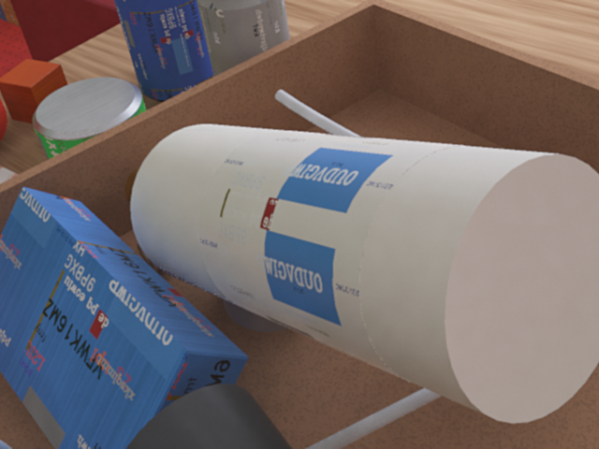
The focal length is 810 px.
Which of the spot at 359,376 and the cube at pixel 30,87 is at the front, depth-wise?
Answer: The spot at 359,376 sits closer.
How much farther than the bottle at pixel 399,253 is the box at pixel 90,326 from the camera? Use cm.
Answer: It's 12.9 centimeters farther away.
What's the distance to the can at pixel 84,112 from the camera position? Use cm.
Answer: 61.0 centimeters from the camera.
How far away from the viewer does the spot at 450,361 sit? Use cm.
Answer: 24.0 centimeters from the camera.
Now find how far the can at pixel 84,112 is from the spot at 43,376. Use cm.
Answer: 26.7 centimeters
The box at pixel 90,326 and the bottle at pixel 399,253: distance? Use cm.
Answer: About 18.7 centimeters apart.
